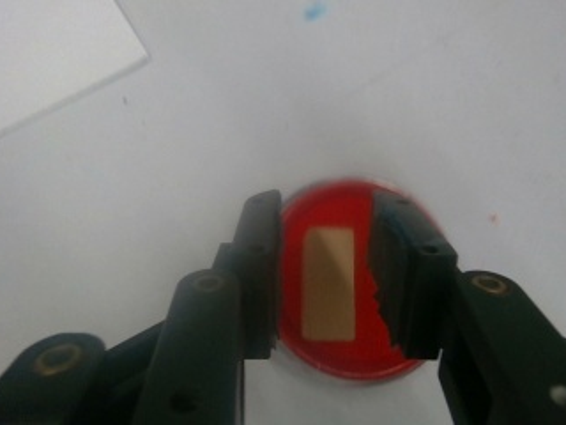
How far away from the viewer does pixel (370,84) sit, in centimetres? 18.2 cm
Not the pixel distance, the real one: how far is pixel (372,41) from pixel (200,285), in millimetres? 162 mm
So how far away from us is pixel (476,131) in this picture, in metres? 0.181 m
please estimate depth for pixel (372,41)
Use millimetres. 188 mm
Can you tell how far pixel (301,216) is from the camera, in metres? 0.152 m
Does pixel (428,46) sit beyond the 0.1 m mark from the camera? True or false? True
